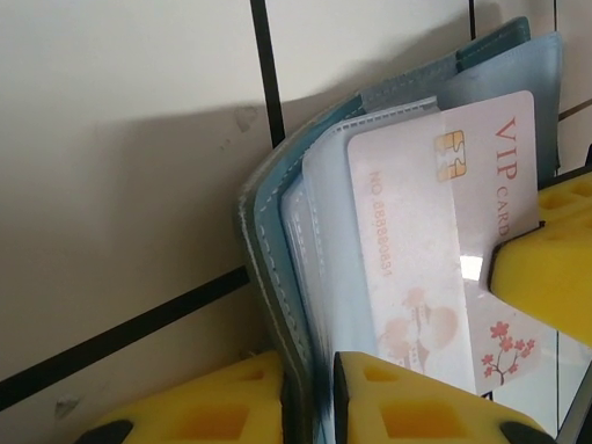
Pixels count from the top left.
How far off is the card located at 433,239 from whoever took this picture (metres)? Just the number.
0.115
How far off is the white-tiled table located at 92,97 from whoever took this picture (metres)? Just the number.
0.068
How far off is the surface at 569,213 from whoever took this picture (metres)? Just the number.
0.129
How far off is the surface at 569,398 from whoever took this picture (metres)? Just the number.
0.306
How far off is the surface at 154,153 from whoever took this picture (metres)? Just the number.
0.076
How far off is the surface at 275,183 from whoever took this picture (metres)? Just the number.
0.087
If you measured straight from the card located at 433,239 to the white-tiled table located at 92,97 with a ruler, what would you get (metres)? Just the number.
0.083
